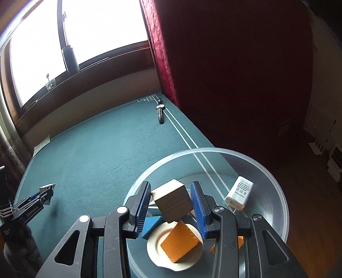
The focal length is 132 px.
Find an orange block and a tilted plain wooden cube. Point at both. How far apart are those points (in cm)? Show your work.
Orange block: pixel (181, 244), depth ~ 10.2 cm
Tilted plain wooden cube: pixel (172, 201), depth ~ 10.7 cm
Gap across the image ~ 4.6 cm
Depth gap = 10.7 - 10.2 = 0.5 cm
Distance = sqrt(gap across the image**2 + depth gap**2) = sqrt(4.6**2 + 0.5**2) = 4.6 cm
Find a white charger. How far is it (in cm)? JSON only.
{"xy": [239, 193], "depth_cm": 15.5}
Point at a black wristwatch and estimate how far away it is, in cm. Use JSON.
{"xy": [160, 109], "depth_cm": 38.8}
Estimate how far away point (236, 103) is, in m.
0.48
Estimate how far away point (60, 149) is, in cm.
37.2
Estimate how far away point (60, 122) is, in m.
0.51
